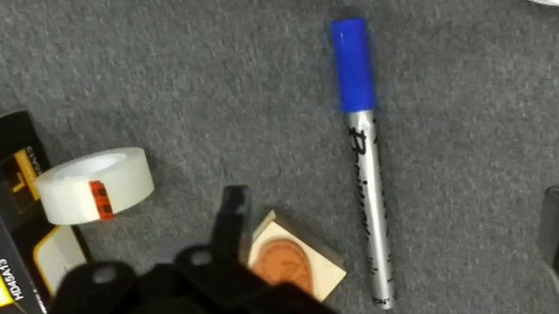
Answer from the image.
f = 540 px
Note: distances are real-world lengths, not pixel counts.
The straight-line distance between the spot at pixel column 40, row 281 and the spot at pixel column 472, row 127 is 23.3cm.
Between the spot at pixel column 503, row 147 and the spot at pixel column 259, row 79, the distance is 13.7cm.
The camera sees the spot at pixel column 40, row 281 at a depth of 26.9cm.
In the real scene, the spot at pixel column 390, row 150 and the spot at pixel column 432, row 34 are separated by 6.5cm, point to point.
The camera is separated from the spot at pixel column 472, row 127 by 28.7cm.
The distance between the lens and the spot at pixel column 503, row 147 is 29.0cm.
